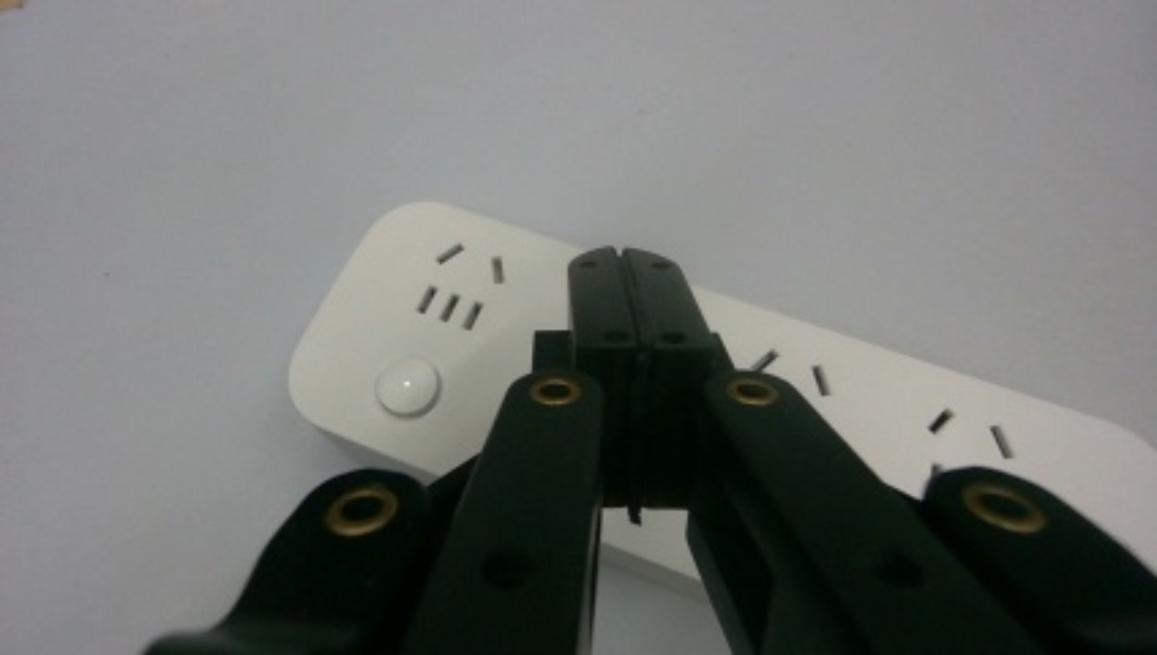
The span of the round button at column 407, row 380 from edge to edge is 1.4 cm.
The camera is separated from the round button at column 407, row 380 by 14.1 cm.
